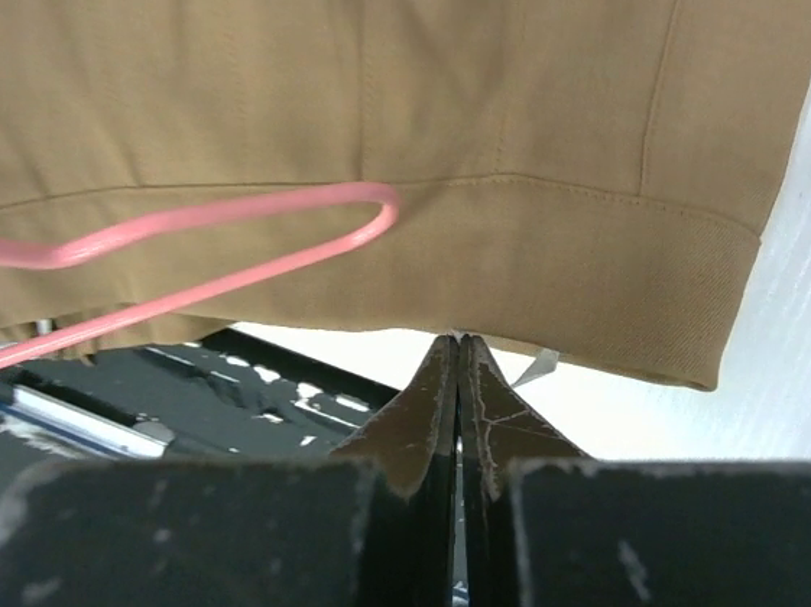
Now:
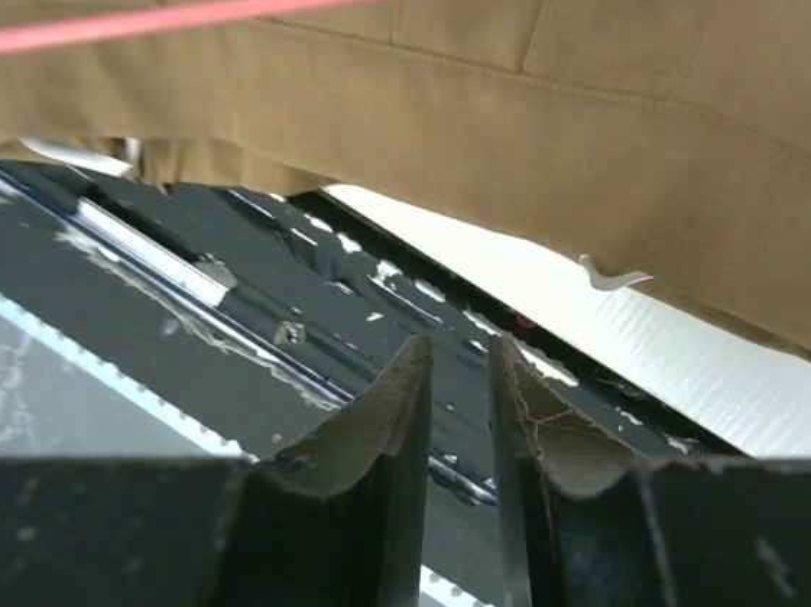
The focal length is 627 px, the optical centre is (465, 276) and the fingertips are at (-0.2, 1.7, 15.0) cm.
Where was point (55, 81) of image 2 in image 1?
out of view
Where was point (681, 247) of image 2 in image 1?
[533, 305]
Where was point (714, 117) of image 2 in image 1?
[534, 181]
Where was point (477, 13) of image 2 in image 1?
[311, 140]
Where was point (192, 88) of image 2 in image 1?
[90, 263]
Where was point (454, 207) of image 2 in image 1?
[319, 318]
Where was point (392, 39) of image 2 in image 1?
[244, 180]
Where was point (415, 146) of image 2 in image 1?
[281, 270]
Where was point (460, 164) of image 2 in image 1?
[321, 276]
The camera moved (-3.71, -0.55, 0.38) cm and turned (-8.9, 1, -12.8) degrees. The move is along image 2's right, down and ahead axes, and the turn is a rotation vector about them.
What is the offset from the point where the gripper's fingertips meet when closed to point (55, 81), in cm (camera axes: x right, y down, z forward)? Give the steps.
Match in image 1: out of view, so can't triangulate
Depth ≈ 20.2 cm
Right of the camera ≈ -13.4 cm
Down from the camera ≈ -6.4 cm
Offset = (right, down, depth) - fingertips = (-13.4, -6.4, 20.2) - (-0.2, 1.7, 15.0) = (-13.2, -8.1, 5.2) cm
Would the fingertips close on that exact spot? no
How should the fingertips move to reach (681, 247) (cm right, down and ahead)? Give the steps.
Match in image 1: (533, 305)
Lens distortion: small
With the camera's turn undone = (533, 305) rotated by (8.9, -1, 12.8) degrees = (525, 221)
Shift in x = 525 - 681 = -156 px
Pixels from centre = 525 - 465 = 60 px
Depth = (focal length · move right - pixels from centre · move ahead) / shift = (627 · (-3.71) - 60 · 0.38) / (-156) = (-2326.17 - 22.8) / (-156) = -2348.97 / (-156) = 15.1 cm
Right of the camera = (x - centre x) · depth / focal length = (681 - 465) · 15.1 / 627 = 5.2 cm
Down from the camera = (y - centre y) · depth / focal length = (247 - 276) · 15.1 / 627 = -0.7 cm
Offset = (right, down, depth) - fingertips = (5.2, -0.7, 15.1) - (-0.2, 1.7, 15.0) = (5.4, -2.4, 0.1) cm
Would the fingertips close on that exact spot? no
